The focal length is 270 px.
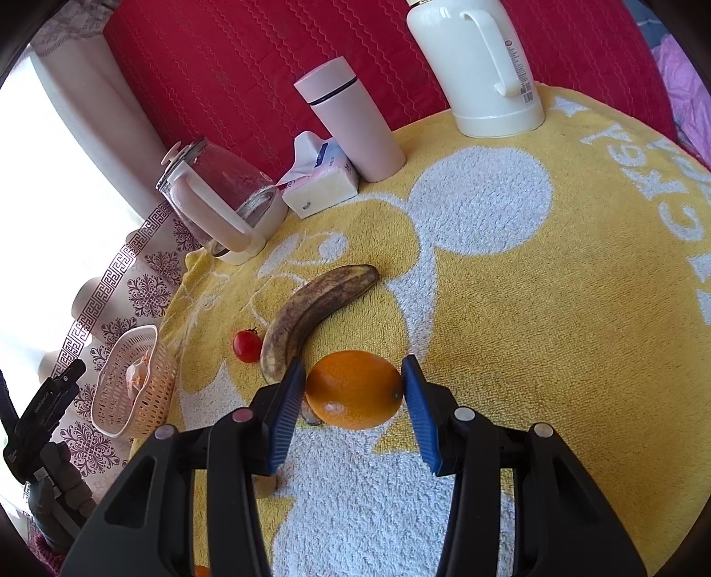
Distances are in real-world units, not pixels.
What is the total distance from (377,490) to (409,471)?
0.071ft

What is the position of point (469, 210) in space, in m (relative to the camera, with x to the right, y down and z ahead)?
(0.093, -0.065, 0.197)

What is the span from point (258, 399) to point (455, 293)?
13.2 centimetres

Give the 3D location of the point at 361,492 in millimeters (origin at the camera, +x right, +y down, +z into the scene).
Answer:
(4, 110, 120)

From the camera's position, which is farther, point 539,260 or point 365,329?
point 365,329

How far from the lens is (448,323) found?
158 mm

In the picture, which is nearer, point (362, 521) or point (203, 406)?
point (362, 521)

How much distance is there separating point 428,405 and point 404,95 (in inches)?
28.31

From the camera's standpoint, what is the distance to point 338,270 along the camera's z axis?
21.0cm

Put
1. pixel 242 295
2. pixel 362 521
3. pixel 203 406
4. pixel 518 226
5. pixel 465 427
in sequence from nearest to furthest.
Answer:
1. pixel 465 427
2. pixel 362 521
3. pixel 518 226
4. pixel 203 406
5. pixel 242 295

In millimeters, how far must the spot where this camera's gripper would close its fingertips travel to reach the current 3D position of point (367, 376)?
20

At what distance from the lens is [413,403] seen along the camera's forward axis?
0.325 feet

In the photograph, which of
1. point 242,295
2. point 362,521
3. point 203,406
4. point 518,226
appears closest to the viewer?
point 362,521

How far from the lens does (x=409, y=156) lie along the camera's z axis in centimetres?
31.9

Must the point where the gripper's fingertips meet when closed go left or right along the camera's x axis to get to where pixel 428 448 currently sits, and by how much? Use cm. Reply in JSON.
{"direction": "right", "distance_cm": 2.2}

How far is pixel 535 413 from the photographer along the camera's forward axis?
0.326 ft

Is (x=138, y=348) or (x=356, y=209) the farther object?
(x=138, y=348)

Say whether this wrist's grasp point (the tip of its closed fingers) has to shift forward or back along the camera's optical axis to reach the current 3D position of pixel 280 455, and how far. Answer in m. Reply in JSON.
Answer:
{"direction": "back", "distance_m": 0.056}

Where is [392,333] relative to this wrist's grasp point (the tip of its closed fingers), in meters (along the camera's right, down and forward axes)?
(0.024, -0.009, 0.047)

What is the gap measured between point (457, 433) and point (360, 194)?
0.298 metres

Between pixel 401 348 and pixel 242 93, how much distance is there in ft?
2.719

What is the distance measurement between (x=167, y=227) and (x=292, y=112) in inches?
19.53

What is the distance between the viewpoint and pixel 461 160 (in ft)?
0.798

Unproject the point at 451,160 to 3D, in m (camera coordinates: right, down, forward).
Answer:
(0.103, -0.139, 0.252)

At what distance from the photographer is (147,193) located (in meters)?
0.619

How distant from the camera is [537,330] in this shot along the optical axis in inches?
4.80

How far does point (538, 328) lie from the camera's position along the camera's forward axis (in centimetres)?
12.2
